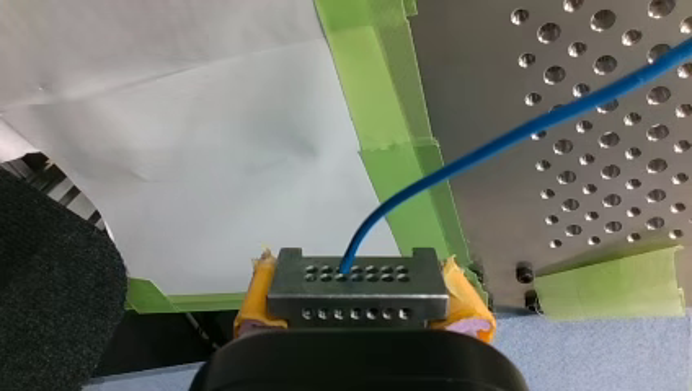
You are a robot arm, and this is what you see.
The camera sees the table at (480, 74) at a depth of 22 cm.
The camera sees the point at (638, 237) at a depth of 27 cm.
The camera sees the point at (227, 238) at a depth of 36 cm.
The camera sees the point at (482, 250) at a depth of 31 cm.
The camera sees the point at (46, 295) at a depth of 38 cm.
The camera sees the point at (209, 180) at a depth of 33 cm.
